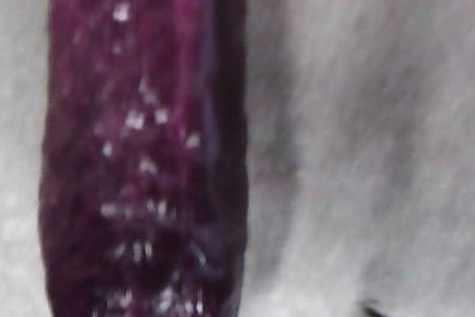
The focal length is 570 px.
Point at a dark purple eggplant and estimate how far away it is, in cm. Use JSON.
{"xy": [145, 182], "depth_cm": 11.1}
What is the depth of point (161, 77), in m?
0.11
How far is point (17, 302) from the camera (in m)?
0.16
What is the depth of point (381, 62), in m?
0.13
